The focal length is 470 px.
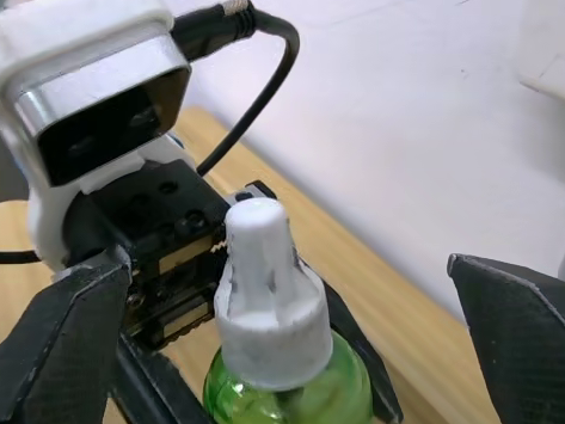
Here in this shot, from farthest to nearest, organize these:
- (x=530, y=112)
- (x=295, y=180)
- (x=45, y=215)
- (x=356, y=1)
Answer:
(x=295, y=180), (x=356, y=1), (x=530, y=112), (x=45, y=215)

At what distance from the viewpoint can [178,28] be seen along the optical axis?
0.366ft

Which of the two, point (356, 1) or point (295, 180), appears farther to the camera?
point (295, 180)

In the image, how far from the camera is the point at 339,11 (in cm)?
35.3

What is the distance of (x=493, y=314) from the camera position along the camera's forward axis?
87 mm

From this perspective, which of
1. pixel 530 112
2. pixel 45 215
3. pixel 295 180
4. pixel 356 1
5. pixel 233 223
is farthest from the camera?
pixel 295 180

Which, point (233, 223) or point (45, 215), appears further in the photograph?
point (45, 215)

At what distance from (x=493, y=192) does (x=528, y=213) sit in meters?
0.026

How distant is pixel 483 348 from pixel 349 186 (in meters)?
0.341

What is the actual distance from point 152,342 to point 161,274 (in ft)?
0.090

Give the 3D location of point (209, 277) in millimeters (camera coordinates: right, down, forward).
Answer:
(-24, 22, 154)

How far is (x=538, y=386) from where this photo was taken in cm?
7.4

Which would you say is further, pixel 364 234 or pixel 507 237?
pixel 364 234

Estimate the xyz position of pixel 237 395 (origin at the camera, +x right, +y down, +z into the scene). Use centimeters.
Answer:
(-1.1, 4.3, 10.6)

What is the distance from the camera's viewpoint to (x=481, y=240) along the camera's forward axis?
1.064ft

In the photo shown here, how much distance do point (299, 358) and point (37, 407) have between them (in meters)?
0.057

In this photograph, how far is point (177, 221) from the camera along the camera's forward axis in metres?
0.136

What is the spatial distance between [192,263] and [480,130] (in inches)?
8.65

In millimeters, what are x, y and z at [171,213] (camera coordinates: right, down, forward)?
(-33, 1, 138)

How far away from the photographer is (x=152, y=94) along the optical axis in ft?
0.343

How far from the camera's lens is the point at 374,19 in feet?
1.083

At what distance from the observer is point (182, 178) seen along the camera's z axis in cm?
14.9
